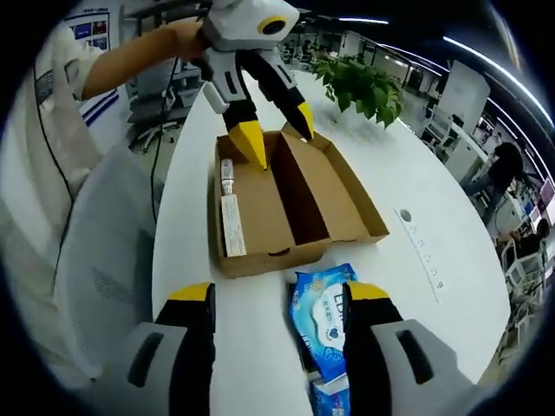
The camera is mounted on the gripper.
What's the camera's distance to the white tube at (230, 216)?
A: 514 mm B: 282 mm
B
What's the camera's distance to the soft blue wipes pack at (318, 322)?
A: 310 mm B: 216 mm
B
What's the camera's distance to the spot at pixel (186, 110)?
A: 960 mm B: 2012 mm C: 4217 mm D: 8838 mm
B
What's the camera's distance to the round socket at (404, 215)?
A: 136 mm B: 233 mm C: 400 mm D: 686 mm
C
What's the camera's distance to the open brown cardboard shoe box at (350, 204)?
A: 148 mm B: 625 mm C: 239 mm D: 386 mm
D
